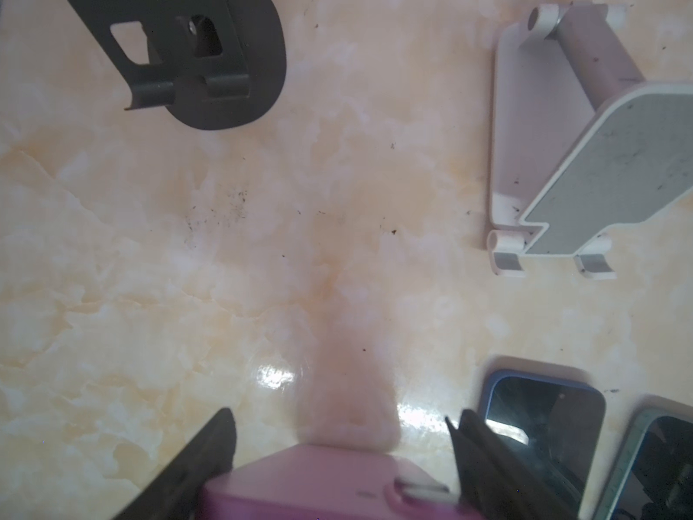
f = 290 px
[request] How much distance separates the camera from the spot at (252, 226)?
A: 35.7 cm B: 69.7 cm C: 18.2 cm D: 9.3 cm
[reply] C
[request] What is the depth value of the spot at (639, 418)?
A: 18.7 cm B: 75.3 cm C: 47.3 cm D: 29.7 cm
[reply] A
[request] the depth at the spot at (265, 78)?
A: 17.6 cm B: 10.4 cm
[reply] A
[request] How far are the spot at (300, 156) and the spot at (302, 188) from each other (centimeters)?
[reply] 1.8 cm.
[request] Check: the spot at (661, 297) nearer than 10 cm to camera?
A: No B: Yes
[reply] A
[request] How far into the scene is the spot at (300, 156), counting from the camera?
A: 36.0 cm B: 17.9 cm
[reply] B
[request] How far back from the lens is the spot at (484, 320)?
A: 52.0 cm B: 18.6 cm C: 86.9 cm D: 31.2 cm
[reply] B
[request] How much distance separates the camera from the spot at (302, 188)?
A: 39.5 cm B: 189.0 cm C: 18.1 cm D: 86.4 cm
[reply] C
